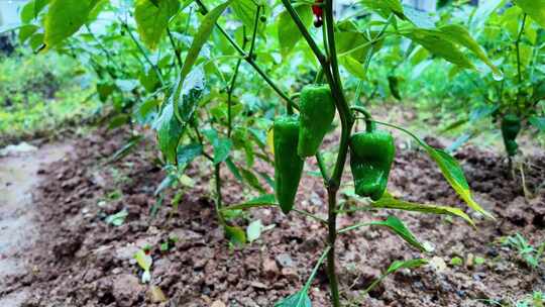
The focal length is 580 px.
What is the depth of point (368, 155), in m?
0.521
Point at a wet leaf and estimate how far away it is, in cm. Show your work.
Pixel: (419, 207)
Endpoints: (371, 202), (472, 220)
Apparent span = √((472 − 371)² + (220 − 202)²) = 103 px
Real span ≈ 9.8 cm
Distance = focal length × real span ÷ apparent span = 580 × 9.8 ÷ 103 = 55.2 cm
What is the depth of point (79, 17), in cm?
45.3
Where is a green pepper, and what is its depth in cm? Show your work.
Pixel: (287, 161)
Endpoints: (286, 116), (287, 213)
Apparent span = √((287 − 286)² + (213 − 116)²) = 97 px
Real span ≈ 9.2 cm
Distance = focal length × real span ÷ apparent span = 580 × 9.2 ÷ 97 = 55.0 cm
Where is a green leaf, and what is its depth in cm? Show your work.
Pixel: (450, 173)
Endpoints: (392, 125), (491, 218)
Apparent span = √((491 − 392)² + (218 − 125)²) = 136 px
Real span ≈ 12.4 cm
Distance = focal length × real span ÷ apparent span = 580 × 12.4 ÷ 136 = 52.9 cm
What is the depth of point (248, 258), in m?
0.824
